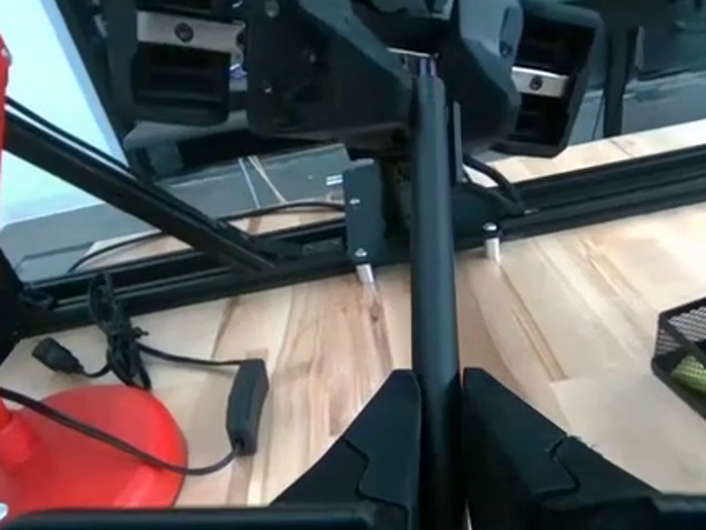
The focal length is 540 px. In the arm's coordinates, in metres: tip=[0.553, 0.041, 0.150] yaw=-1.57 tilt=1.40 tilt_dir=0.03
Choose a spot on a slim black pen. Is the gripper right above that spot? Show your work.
Slim black pen: pixel (430, 250)
Where the gripper would land: (440, 392)
Error right in the picture ≈ 0.002 m
Error up in the picture ≈ 0.017 m
Picture right, in the arm's axes = (cos(yaw), sin(yaw)) = (cos(-1.57), sin(-1.57)) = (0.001, -1.000)
Picture up, in the arm's axes = (-sin(yaw), cos(yaw)) = (1.000, 0.001)
Move = error right · picture right + error up · picture up = 0.002 · (0.001, -1.000) + 0.017 · (1.000, 0.001) = (0.017, -0.002) m
New position = tip + move = (0.553, 0.041) + (0.017, -0.002) = (0.570, 0.039) m
Distance to move = √(0.017² + (-0.002)²) = 0.017 m
Lined up (within 0.02 m)? 0.017 < 0.02, so yes
